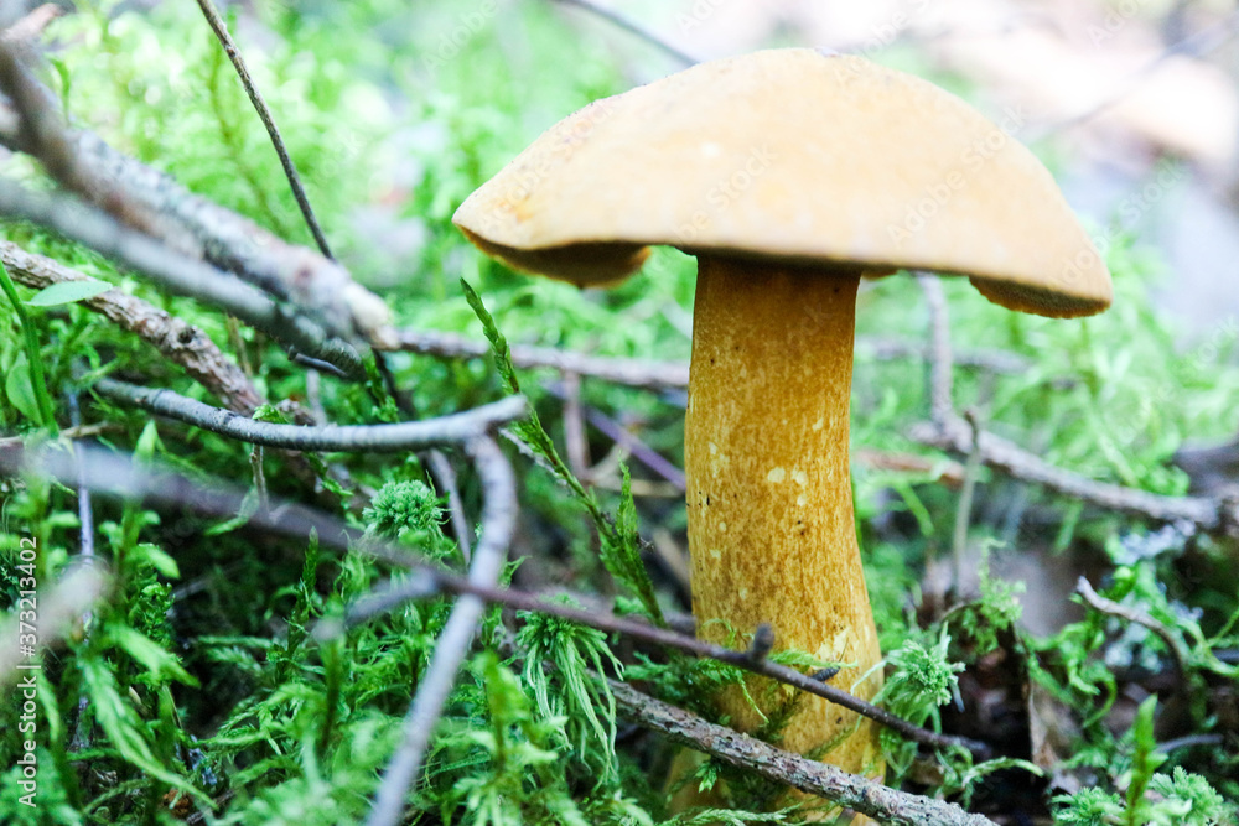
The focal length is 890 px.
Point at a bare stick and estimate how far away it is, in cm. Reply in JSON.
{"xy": [657, 638], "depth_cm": 9.9}
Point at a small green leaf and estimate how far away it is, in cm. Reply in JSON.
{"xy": [150, 655], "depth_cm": 9.6}
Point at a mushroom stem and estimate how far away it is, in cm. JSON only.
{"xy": [781, 489], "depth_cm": 12.3}
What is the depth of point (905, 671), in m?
0.127
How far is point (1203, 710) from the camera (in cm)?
14.8
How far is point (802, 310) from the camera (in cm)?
11.8
